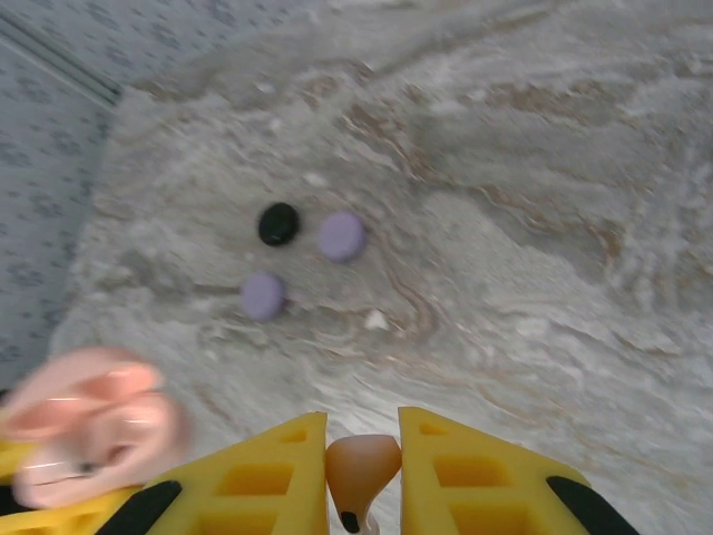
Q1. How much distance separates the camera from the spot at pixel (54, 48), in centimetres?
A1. 70.1 centimetres

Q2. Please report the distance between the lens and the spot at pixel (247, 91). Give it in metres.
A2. 0.583 metres

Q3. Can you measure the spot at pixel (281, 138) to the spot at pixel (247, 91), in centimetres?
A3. 11.3 centimetres

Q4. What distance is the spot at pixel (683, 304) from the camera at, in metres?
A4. 0.293 metres

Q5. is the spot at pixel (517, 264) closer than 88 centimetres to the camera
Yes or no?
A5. Yes

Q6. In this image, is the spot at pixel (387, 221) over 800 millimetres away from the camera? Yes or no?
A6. No

